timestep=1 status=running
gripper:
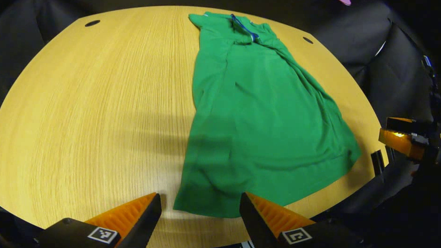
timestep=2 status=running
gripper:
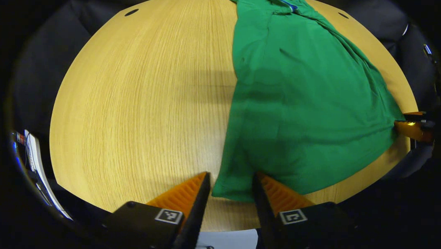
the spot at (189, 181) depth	4.5 inches
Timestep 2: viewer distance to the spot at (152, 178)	5.2 inches
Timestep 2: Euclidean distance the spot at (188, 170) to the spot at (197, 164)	0.5 inches
